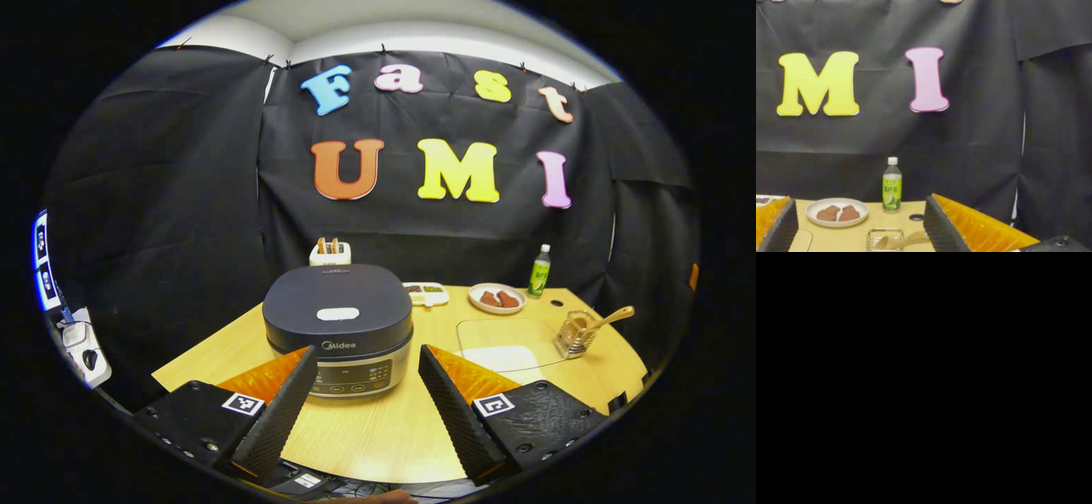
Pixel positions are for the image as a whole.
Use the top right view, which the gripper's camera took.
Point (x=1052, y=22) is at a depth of 0.869 metres.
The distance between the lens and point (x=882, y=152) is 1.021 metres.
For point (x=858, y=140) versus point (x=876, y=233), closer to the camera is point (x=876, y=233).
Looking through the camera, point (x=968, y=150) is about 1.080 metres away.
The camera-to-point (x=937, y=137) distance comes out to 1.059 metres.
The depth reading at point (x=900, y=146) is 1.032 metres.
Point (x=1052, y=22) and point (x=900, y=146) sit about 0.876 metres from each other.
